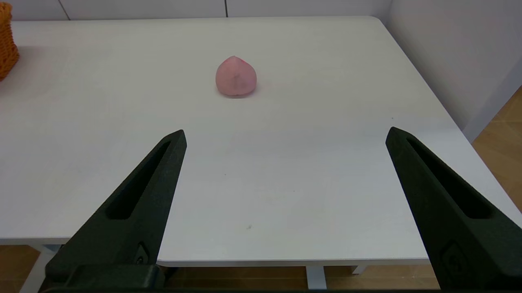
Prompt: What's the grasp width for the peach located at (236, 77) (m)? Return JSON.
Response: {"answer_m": 0.064}

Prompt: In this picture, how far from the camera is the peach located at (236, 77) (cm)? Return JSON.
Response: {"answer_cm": 39.5}

